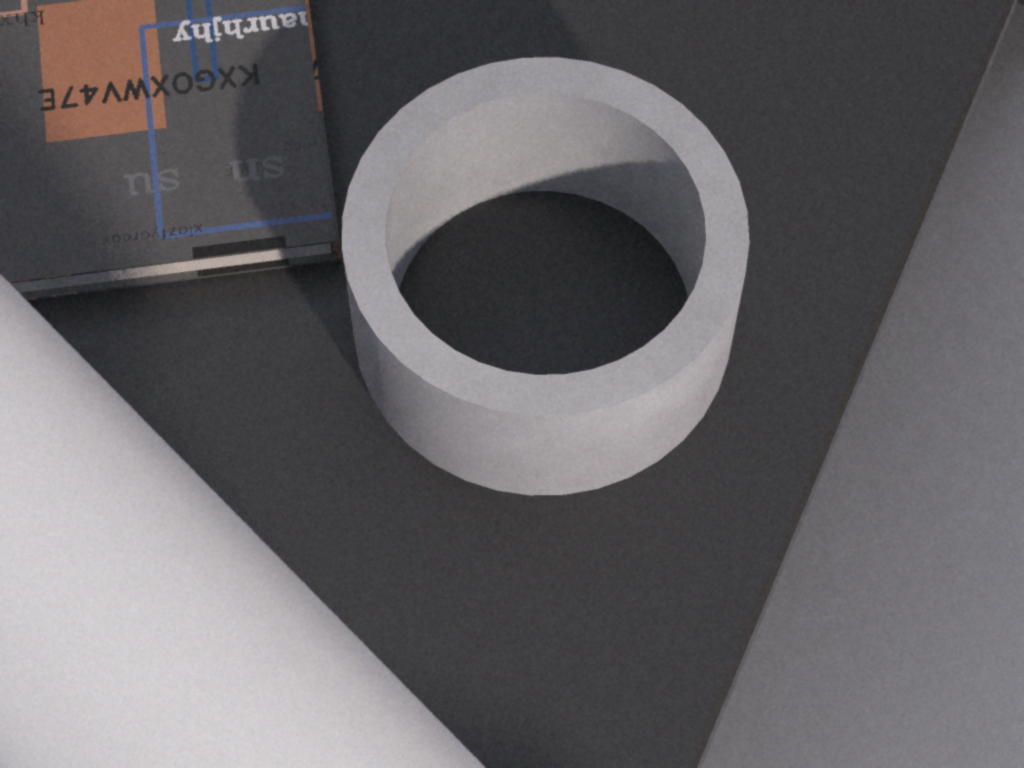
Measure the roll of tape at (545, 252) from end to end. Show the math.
Physical size ≈ 10.7 cm
Edge pixels: (545, 58), (545, 494)
Apparent size = 494 - 58 = 436 px
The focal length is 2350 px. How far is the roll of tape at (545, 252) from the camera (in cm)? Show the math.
Depth = focal length * physical size / apparent size = 2350 * 10.7 / 436 = 57.7 cm
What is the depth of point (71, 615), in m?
0.27
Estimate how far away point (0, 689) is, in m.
0.27
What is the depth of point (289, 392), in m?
0.59
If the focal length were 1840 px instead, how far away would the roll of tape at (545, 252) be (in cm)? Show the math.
Depth = focal length * physical size / apparent size = 1840 * 10.7 / 436 = 45.2 cm
